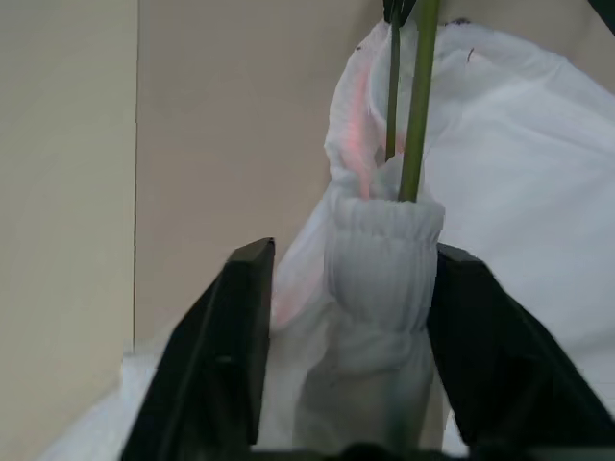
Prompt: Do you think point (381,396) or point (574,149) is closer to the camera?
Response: point (381,396)

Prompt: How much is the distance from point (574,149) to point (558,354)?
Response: 206 mm

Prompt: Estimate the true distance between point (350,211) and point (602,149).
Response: 220 mm

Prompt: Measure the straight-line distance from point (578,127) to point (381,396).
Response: 227 mm

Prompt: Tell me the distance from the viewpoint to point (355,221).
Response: 76 mm

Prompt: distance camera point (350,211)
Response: 76 mm

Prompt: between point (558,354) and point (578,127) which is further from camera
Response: point (578,127)

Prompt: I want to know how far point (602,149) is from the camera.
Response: 217 mm

